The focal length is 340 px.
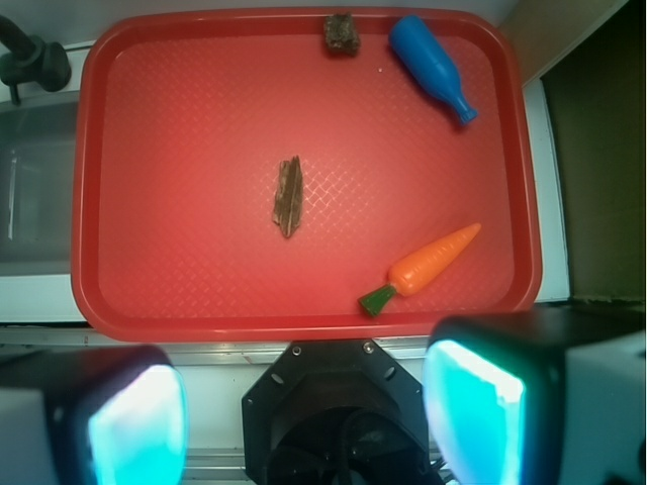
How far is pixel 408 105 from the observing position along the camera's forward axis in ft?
1.015

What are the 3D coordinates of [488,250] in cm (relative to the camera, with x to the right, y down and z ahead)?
(16.6, 0.2, 30.0)

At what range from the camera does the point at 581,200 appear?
288 millimetres

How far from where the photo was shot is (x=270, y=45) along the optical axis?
311mm

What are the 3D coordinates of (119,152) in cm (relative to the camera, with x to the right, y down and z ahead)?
(-17.3, -8.8, 29.9)

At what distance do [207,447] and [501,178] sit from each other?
360mm

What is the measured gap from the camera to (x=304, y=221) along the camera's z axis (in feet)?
0.977

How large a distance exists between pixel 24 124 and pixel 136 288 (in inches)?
8.00

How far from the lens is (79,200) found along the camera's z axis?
282 millimetres

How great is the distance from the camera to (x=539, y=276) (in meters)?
0.288

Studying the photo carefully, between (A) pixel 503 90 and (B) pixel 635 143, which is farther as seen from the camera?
(A) pixel 503 90

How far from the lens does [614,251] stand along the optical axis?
0.852ft

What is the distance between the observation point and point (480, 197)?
0.997 feet

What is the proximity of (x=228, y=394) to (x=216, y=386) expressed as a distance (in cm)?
1.3

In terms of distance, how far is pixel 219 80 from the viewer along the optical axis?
307 millimetres

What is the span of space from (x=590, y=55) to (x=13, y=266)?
551 mm

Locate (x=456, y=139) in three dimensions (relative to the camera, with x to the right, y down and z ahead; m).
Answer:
(0.140, -0.101, 0.308)

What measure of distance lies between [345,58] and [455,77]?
0.337ft

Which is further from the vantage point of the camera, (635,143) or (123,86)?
(123,86)

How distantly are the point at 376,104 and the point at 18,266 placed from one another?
14.45 inches
